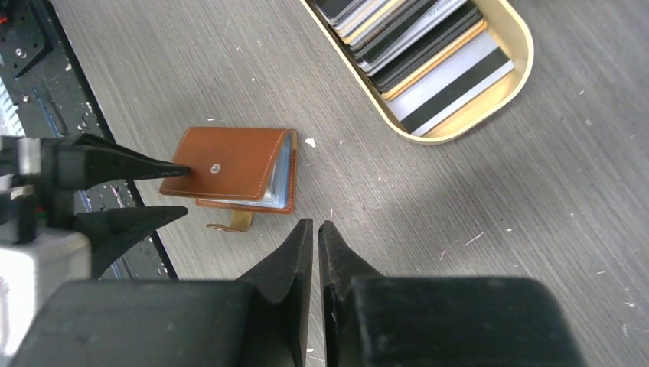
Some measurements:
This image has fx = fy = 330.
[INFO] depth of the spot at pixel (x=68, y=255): 125 mm
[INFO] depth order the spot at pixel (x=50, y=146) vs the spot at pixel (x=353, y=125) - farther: the spot at pixel (x=353, y=125)
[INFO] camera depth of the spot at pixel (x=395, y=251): 269 mm
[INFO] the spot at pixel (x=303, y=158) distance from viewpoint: 293 mm
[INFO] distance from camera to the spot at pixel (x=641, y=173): 218 mm
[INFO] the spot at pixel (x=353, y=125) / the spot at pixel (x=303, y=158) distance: 52 mm
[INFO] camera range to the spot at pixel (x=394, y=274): 270 mm
